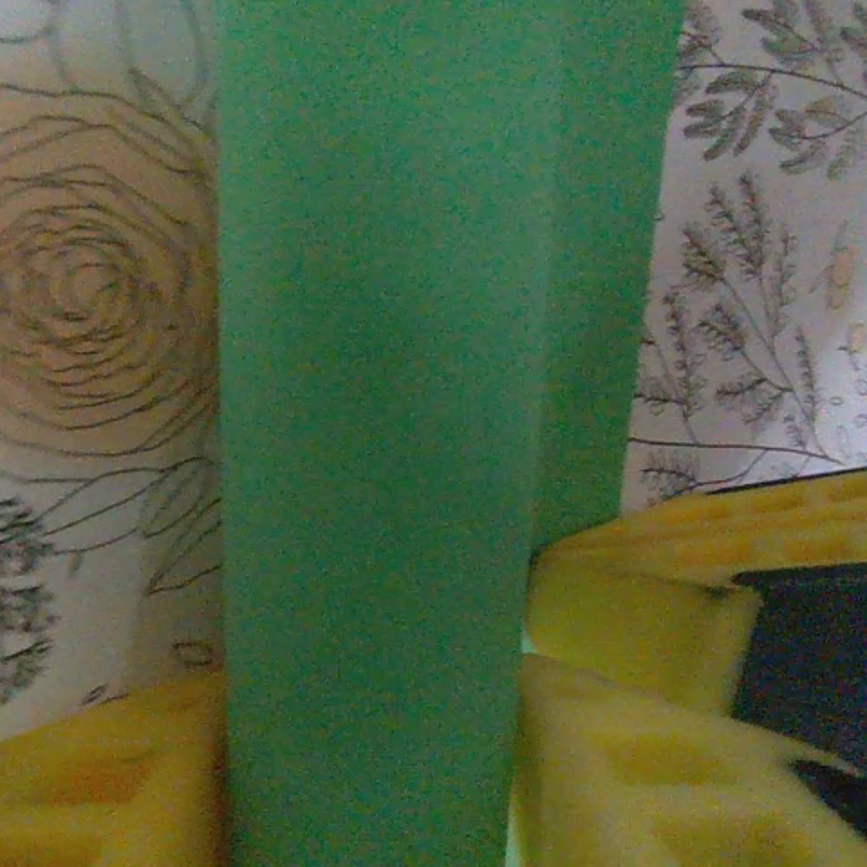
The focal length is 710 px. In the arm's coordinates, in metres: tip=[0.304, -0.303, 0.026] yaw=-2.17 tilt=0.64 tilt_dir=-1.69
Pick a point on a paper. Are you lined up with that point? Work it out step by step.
Paper: pixel (2, 515)
Where the gripper would land if lowered vertically: (377, 692)
Offset right in the picture ≈ -0.041 m
Offset up in the picture ≈ 0.029 m
Picture right, in the arm's axes = (cos(yaw), sin(yaw)) = (cos(-2.17), sin(-2.17)) = (-0.564, -0.826)
Picture up, in the arm's axes = (-sin(yaw), cos(yaw)) = (0.826, -0.564)
Move = offset right × picture right + offset up × picture up = -0.041 × (-0.564, -0.826) + 0.029 × (0.826, -0.564) = (0.047, 0.018) m
Target = tip + move = (0.304, -0.303) + (0.047, 0.018) = (0.351, -0.285) m
Length of the move = √(0.047² + 0.018²) = 0.050 m
Lined up (within 0.02 m)? 0.050 ≥ 0.02, so no
